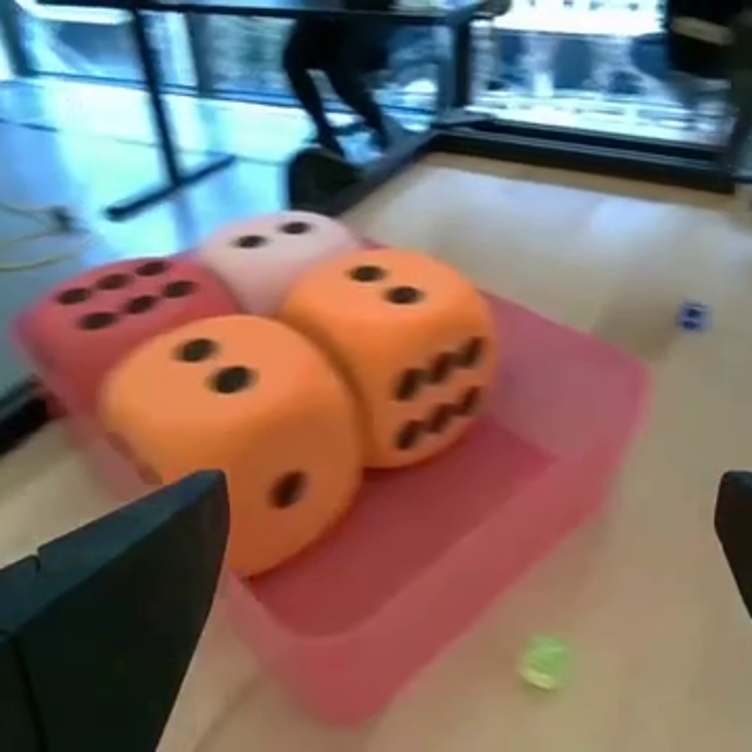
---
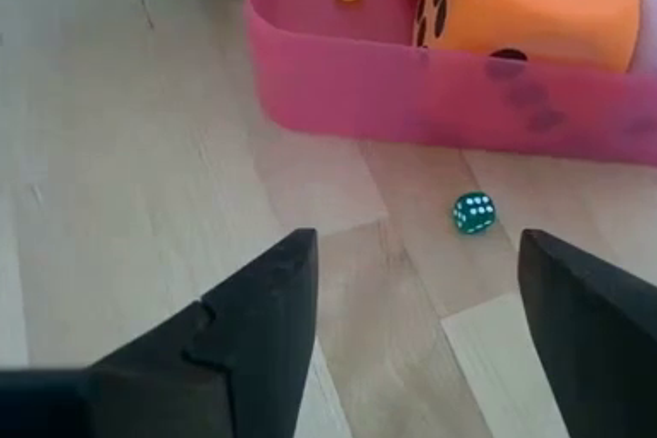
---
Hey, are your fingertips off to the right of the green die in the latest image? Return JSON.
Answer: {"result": false}
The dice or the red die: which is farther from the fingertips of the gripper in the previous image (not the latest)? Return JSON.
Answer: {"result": "red die"}
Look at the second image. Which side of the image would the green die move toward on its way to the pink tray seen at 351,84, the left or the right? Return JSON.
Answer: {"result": "left"}
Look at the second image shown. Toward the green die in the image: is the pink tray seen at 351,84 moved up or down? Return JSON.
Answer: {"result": "down"}
